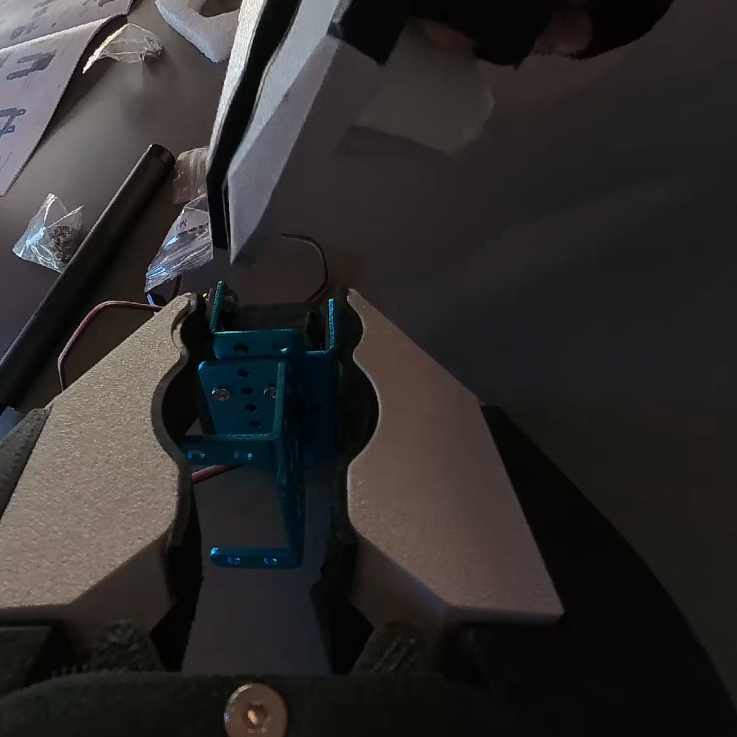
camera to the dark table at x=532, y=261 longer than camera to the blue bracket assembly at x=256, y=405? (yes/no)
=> Yes
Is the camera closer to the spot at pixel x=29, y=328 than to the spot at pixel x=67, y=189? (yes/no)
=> Yes
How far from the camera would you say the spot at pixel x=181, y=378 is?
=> Roughly 98 millimeters
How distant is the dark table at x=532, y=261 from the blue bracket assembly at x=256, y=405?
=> Roughly 107 millimeters
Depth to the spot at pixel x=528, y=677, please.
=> Roughly 62 millimeters
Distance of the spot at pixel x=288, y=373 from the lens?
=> Roughly 128 millimeters
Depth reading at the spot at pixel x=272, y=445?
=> Roughly 110 millimeters
